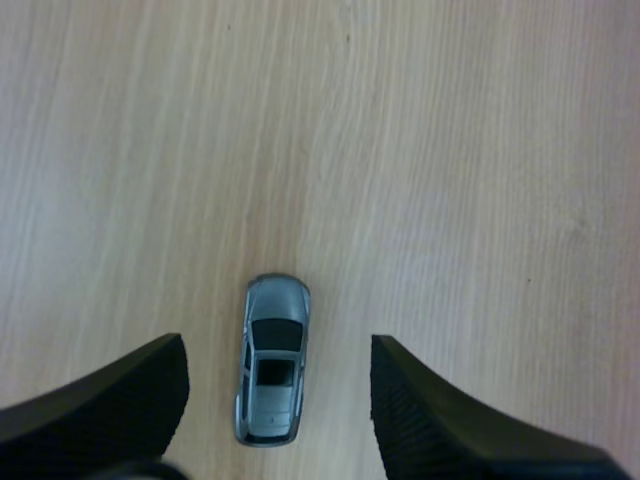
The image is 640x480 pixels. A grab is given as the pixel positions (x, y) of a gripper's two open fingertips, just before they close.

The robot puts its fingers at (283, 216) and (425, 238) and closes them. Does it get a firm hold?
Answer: No

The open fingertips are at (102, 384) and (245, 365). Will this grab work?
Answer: No

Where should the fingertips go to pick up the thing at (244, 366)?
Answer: [[213, 350], [328, 354]]

